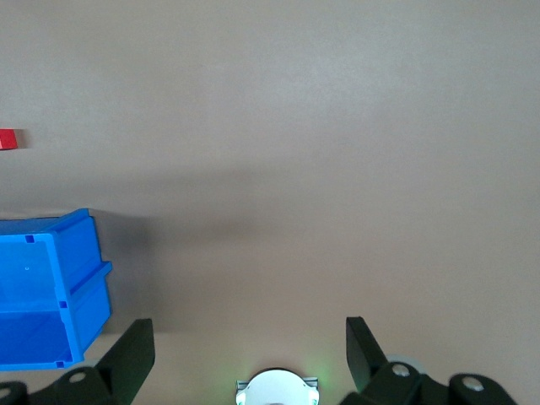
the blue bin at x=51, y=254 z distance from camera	510 millimeters
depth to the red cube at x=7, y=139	599 millimeters
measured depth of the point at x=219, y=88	582 millimeters
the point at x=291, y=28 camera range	552 millimeters
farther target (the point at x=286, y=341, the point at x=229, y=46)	the point at x=286, y=341
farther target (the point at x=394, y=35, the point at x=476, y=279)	the point at x=476, y=279
